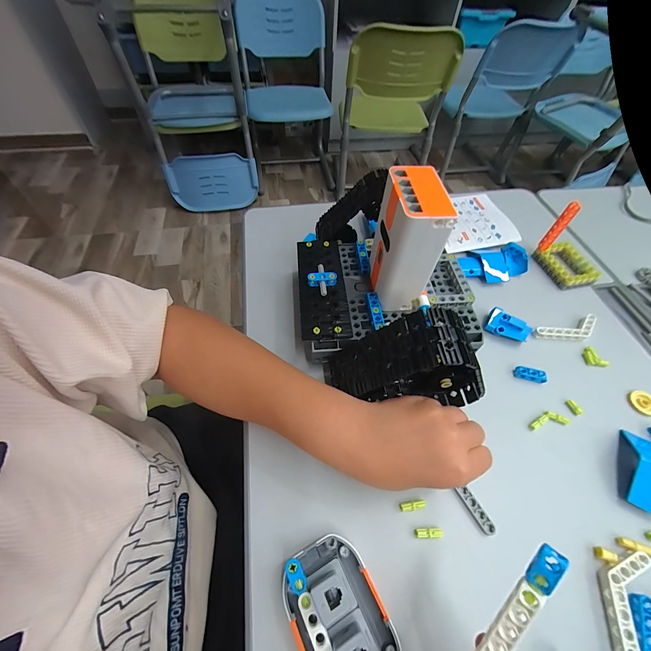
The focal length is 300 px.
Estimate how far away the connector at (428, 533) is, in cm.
24.0
